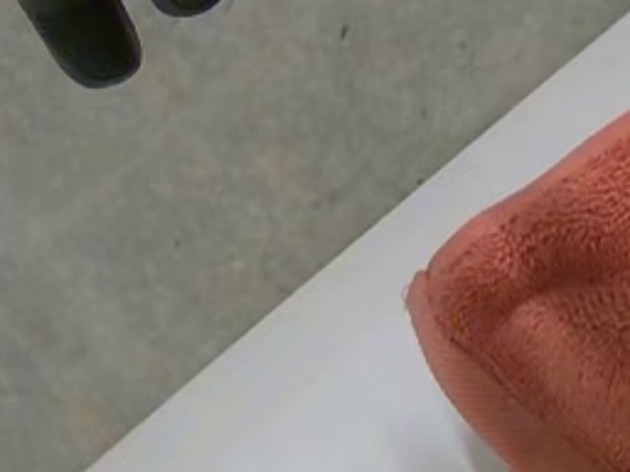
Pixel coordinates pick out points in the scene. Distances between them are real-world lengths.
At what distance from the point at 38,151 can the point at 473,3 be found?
264mm

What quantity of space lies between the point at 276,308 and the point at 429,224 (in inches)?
5.09

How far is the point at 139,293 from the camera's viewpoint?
23.34 inches

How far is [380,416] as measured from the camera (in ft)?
1.167

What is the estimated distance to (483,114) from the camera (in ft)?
1.962

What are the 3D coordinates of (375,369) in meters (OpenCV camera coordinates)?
(0.025, 0.055, 0.397)

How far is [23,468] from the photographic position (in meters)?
0.603

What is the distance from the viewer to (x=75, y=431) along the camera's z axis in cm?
60.2

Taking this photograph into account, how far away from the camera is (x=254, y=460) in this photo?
0.411 meters

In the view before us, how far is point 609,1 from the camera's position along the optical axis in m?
0.595

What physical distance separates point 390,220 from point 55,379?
0.218 m

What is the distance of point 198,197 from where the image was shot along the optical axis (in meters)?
0.587

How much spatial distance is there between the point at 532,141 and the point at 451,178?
0.213 ft

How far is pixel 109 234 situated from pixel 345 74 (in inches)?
6.50

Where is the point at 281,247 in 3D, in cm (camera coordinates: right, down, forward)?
(-1.8, 0.7, 59.7)

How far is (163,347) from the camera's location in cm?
60.0

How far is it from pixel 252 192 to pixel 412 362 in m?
0.237

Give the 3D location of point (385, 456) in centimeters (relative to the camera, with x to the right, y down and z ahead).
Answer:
(2.4, 7.5, 32.7)
